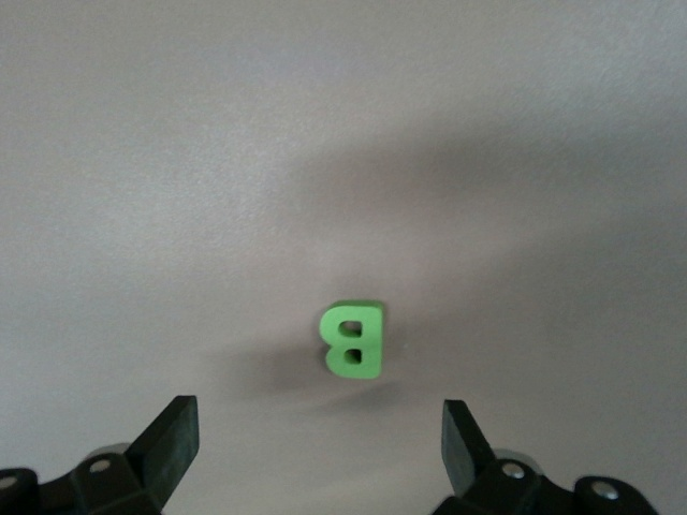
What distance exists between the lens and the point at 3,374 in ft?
0.634

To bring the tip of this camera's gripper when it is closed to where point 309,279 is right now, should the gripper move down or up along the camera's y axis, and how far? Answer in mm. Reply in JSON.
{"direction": "up", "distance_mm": 55}

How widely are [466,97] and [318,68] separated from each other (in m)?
0.056

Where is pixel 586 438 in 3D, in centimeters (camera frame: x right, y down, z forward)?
(10.3, 7.6, 17.8)

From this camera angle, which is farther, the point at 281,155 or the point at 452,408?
the point at 281,155

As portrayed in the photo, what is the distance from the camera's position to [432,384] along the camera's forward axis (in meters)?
0.178

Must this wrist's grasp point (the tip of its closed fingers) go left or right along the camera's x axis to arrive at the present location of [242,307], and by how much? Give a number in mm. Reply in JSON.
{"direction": "left", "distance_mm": 34}

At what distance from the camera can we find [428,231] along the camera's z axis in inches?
6.48

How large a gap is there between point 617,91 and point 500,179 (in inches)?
1.98

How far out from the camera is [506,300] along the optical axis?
168 millimetres

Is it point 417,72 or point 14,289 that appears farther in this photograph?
point 14,289

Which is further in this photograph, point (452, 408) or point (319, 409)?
point (319, 409)

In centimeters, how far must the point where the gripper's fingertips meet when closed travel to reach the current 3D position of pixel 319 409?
2.1

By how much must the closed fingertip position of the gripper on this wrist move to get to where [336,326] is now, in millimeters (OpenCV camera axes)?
(6, -36, 7)

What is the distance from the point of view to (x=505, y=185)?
0.159 m

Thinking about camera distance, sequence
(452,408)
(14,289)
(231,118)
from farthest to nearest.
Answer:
1. (14,289)
2. (231,118)
3. (452,408)

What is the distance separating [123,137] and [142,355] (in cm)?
9.4

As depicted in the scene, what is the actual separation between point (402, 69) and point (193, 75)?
0.261 ft

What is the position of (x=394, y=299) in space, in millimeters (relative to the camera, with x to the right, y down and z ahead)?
(20, 16, 172)

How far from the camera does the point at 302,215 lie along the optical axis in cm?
16.7

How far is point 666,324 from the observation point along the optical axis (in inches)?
6.49

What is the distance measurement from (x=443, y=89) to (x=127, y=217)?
13.7 cm

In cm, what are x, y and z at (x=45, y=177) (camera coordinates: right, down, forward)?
(-12.6, -3.5, 17.2)

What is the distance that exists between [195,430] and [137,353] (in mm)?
57

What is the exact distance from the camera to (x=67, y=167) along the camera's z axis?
0.559ft

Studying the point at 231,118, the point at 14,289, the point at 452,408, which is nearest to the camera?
the point at 452,408

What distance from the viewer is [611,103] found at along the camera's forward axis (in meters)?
0.150
